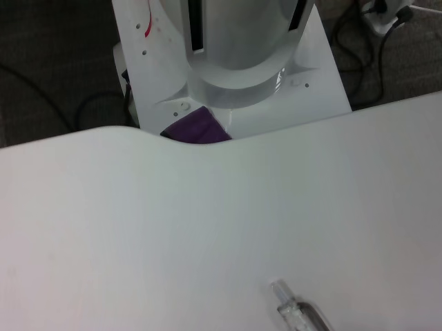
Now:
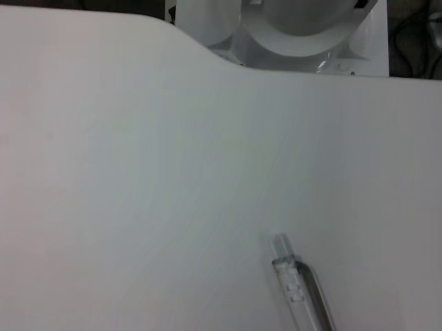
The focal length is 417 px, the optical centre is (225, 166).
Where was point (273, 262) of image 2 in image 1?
[278, 309]
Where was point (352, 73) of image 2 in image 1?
[306, 85]
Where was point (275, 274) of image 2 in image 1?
[282, 319]
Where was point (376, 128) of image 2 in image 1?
[330, 164]
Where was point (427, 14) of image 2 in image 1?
[359, 7]
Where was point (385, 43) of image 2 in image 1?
[328, 49]
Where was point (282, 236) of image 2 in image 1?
[280, 283]
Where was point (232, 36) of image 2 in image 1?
[187, 83]
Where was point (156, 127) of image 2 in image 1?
[143, 220]
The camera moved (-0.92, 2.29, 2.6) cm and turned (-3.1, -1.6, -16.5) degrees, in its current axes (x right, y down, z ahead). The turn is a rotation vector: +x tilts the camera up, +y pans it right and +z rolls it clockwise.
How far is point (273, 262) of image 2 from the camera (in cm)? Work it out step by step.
Same point in image 1: (278, 309)
Lens distortion: small
Corrected for the turn = (278, 309) rotated by (3.1, 1.6, 16.5) degrees = (250, 295)
Shift in y = 295 - 262 = 33 px
Pixels from centre = 295 - 166 = 129 px
Depth = (focal length * move down - pixels from centre * move ahead) / shift = (417 * 2.29 - 129 * 2.6) / 33 = (954.93 - 335.4) / 33 = 619.53 / 33 = 18.8 cm
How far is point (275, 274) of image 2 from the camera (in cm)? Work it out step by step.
Same point in image 1: (282, 319)
Lens distortion: small
Corrected for the turn = (282, 319) rotated by (3.1, 1.6, 16.5) degrees = (251, 306)
Shift in y = 306 - 274 = 32 px
Pixels from centre = 306 - 166 = 140 px
Depth = (focal length * move down - pixels from centre * move ahead) / shift = (417 * 2.29 - 140 * 2.6) / 32 = (954.93 - 364) / 32 = 590.93 / 32 = 18.5 cm
